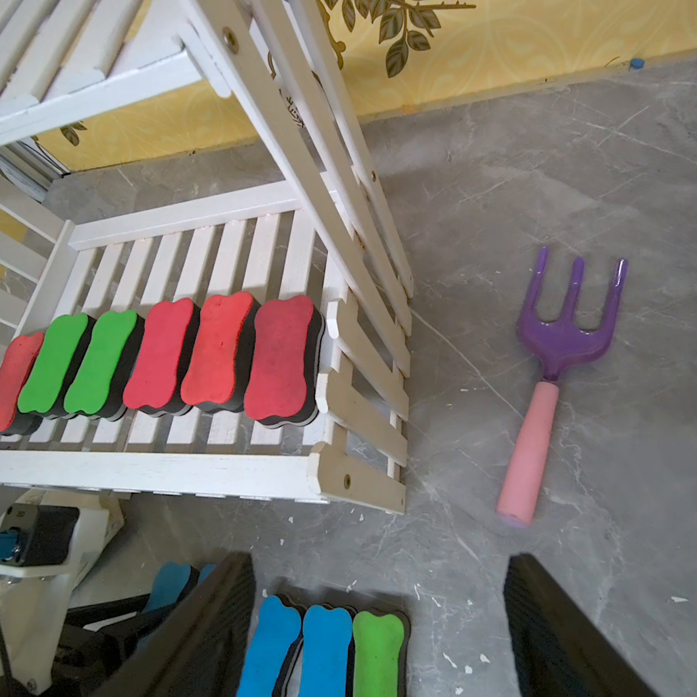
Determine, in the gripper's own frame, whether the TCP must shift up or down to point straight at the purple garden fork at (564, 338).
It's down in the gripper's frame.
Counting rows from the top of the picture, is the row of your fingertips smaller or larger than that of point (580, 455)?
The row number is larger for the fingertips.
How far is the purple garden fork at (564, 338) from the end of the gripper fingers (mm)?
About 286 mm straight-line.
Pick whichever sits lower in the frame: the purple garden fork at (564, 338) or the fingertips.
In the frame, the fingertips appear lower than the purple garden fork at (564, 338).
